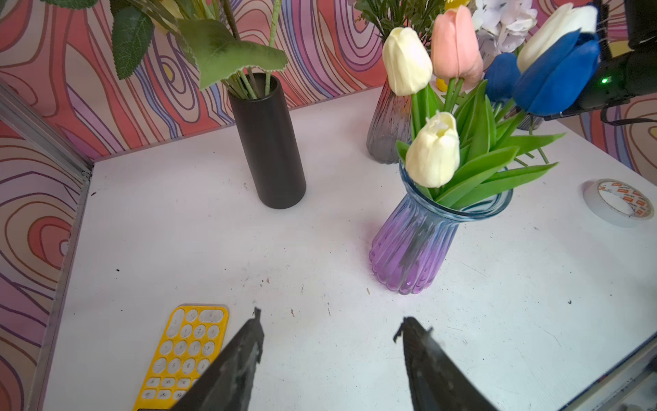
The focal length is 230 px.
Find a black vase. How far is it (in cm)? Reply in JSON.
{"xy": [263, 120], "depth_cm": 30.9}
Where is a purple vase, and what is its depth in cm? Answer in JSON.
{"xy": [411, 243], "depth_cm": 27.0}
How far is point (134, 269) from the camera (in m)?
0.387
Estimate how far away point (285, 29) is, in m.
0.531
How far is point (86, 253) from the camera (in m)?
0.405
